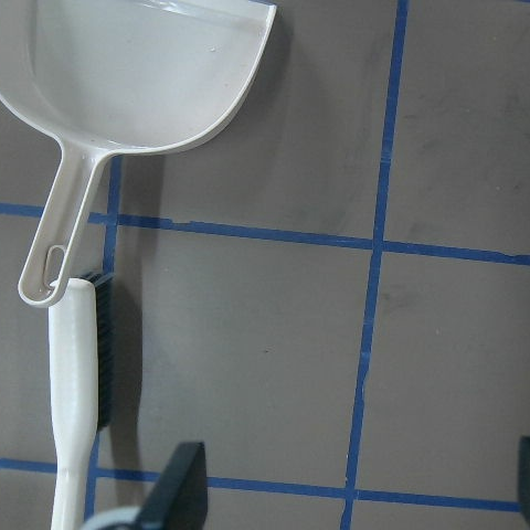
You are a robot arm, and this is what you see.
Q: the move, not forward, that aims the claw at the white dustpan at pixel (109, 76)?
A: Adjust 0.203 m left and 0.199 m up.
